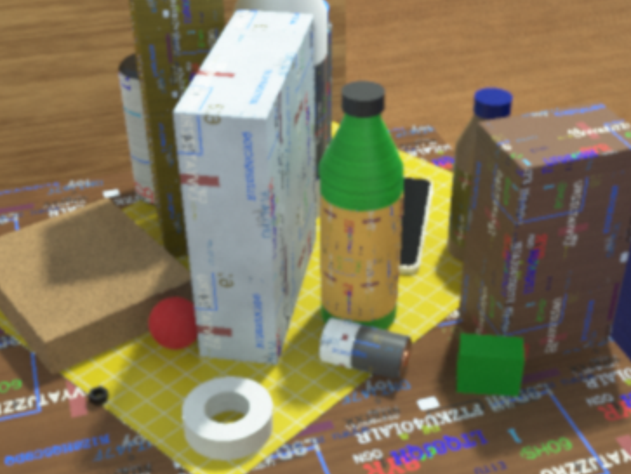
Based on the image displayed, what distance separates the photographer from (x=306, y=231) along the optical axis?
0.809m

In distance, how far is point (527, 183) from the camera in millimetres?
634

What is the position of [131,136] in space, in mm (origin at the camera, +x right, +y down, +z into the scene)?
(-164, -89, 877)

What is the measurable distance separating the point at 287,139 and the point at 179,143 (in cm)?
8.8

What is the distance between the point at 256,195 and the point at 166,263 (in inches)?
6.53

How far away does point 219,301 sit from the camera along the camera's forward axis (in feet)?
2.307

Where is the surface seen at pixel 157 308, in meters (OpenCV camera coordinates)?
(-0.118, 0.053, 0.730)

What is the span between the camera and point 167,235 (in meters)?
0.829

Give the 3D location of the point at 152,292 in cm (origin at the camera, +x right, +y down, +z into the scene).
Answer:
(-12.5, 4.3, 75.1)

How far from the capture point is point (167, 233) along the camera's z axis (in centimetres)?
82.8

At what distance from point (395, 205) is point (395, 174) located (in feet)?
0.083

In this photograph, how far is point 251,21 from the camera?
73.7 cm

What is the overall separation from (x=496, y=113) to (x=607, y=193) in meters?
0.133

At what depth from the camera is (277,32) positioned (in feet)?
2.365

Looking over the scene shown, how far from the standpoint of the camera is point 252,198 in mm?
648

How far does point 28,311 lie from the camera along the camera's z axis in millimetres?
733
